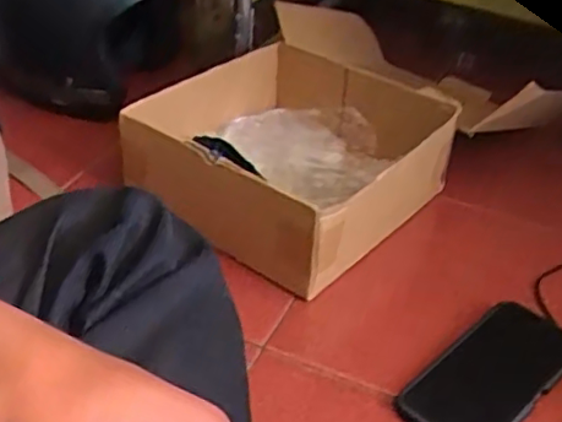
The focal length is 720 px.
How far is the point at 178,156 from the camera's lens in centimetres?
69.1

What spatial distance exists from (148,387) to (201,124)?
62.0 cm

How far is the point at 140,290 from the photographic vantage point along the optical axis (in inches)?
12.33

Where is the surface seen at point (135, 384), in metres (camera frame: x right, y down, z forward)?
(-0.046, 0.054, 0.223)

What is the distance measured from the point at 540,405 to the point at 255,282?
0.28 m

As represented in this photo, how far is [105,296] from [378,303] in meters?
0.41

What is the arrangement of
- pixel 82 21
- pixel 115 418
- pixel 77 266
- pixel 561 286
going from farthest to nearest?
pixel 82 21, pixel 561 286, pixel 77 266, pixel 115 418

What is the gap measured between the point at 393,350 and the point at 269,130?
13.14 inches

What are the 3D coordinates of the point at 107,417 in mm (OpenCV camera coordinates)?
(-50, 60, 206)

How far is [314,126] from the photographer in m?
0.84

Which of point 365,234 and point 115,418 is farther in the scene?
point 365,234

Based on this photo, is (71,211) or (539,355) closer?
(71,211)

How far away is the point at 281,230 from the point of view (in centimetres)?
63.9

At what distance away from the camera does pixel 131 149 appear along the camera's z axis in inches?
29.63

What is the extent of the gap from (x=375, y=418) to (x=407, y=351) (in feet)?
0.31

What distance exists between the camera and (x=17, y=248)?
32.8 cm

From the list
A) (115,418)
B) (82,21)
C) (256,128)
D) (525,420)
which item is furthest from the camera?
(82,21)

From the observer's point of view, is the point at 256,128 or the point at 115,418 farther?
the point at 256,128

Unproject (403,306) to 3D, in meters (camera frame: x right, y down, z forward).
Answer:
(0.112, 0.087, 0.661)

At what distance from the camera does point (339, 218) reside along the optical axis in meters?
0.62

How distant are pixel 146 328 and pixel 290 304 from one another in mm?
356

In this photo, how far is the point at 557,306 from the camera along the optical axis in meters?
0.64

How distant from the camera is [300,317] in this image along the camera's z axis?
64.0cm
